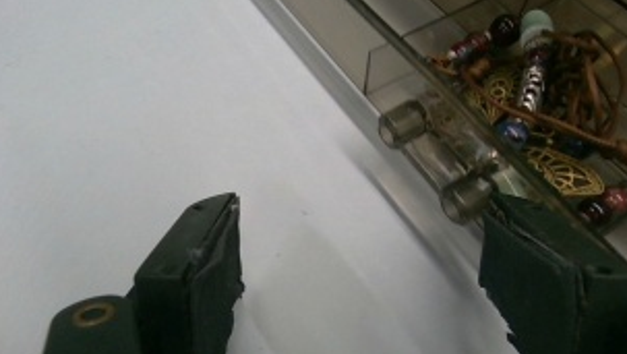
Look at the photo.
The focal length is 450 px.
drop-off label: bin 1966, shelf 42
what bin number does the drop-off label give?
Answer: the label says bin 1966.
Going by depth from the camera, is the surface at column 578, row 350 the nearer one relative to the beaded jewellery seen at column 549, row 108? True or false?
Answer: True
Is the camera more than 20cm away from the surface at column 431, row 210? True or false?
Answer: False
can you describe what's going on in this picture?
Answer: a dark two-fingered gripper is open over a plain white surface. on the right there's a clear plastic container with drawer-like fronts and small round knobs, holding beads, brown cord and gold-coloured filigree pieces.
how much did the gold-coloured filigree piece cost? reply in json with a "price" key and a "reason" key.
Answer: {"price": null, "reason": "the photo doesn't show what it cost"}
